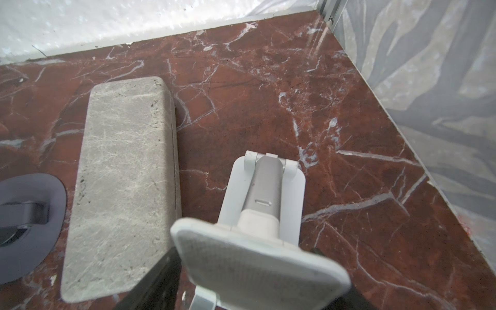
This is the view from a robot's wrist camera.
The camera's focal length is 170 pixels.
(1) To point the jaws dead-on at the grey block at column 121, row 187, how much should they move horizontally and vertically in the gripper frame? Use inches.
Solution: left: 3.5 in, up: 0.5 in
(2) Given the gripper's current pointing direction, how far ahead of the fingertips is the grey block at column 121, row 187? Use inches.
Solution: 1.6 in
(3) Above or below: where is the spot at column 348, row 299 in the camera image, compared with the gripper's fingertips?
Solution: below
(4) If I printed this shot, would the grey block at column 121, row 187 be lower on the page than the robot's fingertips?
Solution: no
